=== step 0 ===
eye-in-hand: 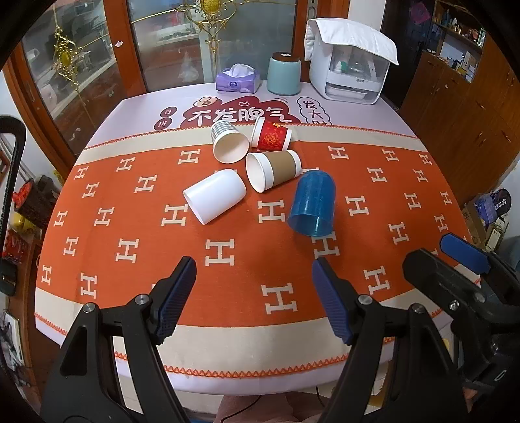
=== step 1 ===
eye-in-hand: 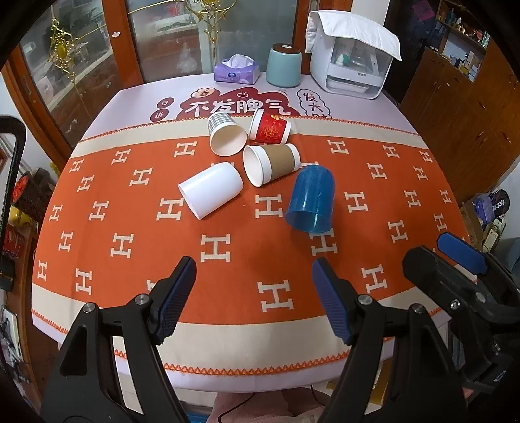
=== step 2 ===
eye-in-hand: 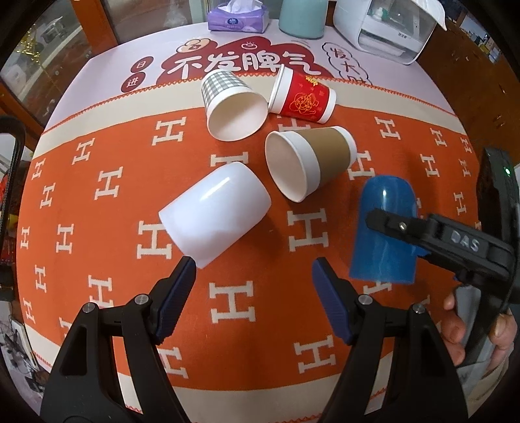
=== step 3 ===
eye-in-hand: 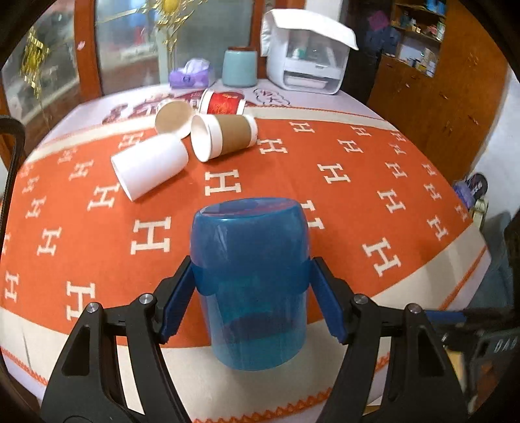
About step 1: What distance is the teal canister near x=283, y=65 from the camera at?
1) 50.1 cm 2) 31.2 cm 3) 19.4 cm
1) 50.1 cm
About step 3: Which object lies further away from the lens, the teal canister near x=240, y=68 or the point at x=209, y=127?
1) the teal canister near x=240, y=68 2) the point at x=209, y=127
1) the teal canister near x=240, y=68
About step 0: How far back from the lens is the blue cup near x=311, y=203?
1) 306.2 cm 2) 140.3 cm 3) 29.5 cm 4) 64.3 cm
3) 29.5 cm
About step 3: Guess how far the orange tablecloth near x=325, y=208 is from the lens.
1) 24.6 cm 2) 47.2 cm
1) 24.6 cm
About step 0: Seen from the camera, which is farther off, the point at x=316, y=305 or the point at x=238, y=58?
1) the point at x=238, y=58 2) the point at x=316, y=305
1) the point at x=238, y=58
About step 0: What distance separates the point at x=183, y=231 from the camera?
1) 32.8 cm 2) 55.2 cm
1) 32.8 cm
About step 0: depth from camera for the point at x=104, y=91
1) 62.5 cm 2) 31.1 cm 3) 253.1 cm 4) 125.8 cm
4) 125.8 cm
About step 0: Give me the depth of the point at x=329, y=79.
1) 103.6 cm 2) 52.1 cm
2) 52.1 cm
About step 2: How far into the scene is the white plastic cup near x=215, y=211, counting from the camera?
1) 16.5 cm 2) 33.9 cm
1) 16.5 cm
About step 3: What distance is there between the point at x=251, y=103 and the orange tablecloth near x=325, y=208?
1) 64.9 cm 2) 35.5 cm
2) 35.5 cm
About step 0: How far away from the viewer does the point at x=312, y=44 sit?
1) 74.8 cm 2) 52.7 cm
2) 52.7 cm
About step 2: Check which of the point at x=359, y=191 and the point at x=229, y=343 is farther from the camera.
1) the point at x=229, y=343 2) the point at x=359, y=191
2) the point at x=359, y=191
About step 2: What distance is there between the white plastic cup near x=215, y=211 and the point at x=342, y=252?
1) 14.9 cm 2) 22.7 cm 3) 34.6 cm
1) 14.9 cm
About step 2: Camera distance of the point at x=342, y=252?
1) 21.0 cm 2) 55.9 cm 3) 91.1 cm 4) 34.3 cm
1) 21.0 cm
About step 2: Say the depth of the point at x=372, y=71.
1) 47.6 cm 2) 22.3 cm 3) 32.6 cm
3) 32.6 cm
